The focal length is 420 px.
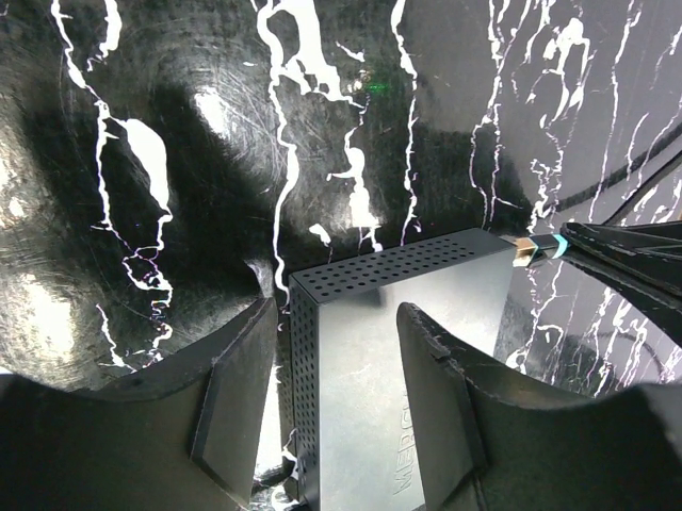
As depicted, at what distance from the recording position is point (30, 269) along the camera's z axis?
11.4 cm

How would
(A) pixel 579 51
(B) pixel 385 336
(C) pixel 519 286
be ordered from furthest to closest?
1. (C) pixel 519 286
2. (A) pixel 579 51
3. (B) pixel 385 336

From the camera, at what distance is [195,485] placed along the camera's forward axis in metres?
0.071

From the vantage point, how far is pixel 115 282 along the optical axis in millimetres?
127

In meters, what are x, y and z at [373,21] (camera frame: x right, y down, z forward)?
(0.010, -0.078, 0.135)

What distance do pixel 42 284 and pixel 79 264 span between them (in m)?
0.011

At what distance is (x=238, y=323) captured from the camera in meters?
0.118

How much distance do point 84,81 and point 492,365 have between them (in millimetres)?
120

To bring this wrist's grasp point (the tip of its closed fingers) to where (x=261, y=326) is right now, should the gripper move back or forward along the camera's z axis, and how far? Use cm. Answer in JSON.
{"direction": "back", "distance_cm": 2.4}

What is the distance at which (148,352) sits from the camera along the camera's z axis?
0.466ft

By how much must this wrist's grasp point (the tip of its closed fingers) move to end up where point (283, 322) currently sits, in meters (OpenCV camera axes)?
(-0.021, 0.006, 0.016)

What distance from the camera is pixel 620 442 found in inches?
1.53

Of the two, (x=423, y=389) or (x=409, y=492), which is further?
(x=409, y=492)

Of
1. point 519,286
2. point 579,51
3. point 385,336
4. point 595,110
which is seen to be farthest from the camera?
point 519,286

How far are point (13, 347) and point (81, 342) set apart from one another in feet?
0.056

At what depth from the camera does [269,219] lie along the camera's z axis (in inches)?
5.70

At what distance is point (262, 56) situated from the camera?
0.122 m

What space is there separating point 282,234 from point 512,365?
0.202 meters

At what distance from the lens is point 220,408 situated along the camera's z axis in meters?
0.084

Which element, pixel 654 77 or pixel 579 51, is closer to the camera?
pixel 579 51

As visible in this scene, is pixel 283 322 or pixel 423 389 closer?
pixel 423 389

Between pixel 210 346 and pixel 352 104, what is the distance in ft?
0.305

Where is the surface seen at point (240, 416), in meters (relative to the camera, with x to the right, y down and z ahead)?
(-0.025, 0.038, 0.100)

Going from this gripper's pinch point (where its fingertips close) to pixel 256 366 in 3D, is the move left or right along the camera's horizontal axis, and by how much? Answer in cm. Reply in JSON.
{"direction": "left", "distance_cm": 2.3}

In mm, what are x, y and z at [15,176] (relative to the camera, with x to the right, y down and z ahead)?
(-83, -21, 104)

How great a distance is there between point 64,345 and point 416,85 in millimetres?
147

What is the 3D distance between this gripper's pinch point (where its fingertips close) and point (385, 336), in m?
0.024
